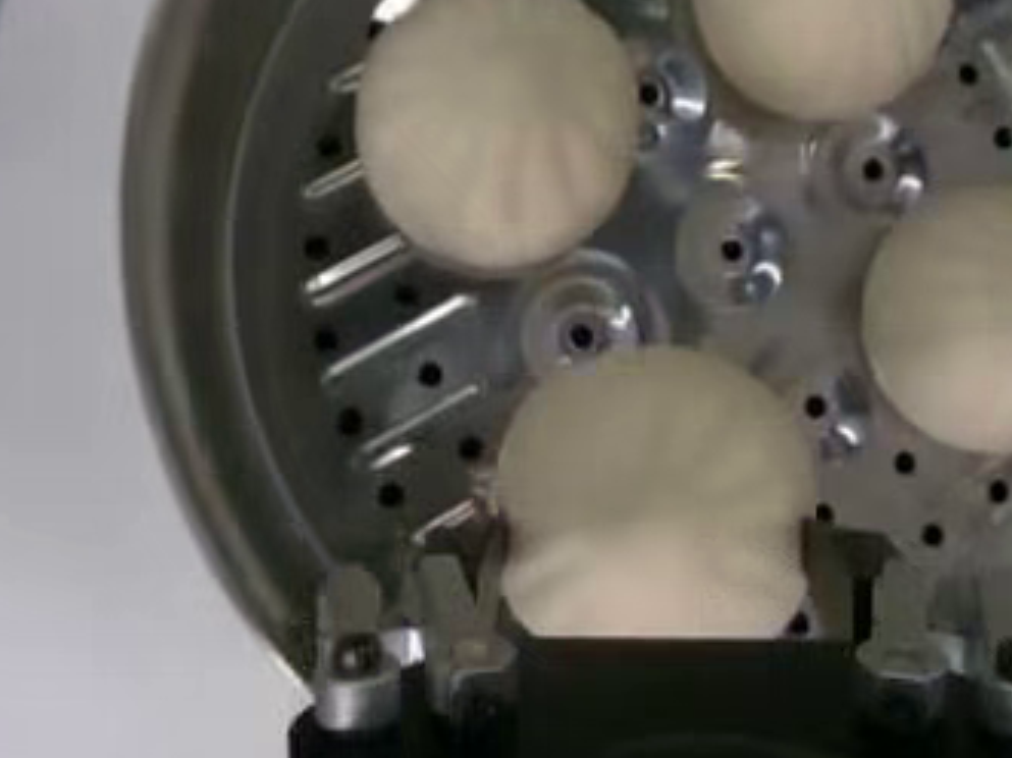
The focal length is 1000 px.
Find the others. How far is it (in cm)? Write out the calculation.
Location: (496, 114)
Edge pixels: (392, 224), (600, 17)
Apparent span = √((600 - 392)² + (224 - 17)²) = 293 px
Physical span ≈ 7.7 cm
Distance = focal length × physical span / apparent span = 1000 × 7.7 / 293 = 26.3 cm
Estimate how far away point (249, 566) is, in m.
0.241
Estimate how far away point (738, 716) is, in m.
0.149
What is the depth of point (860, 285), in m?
0.294
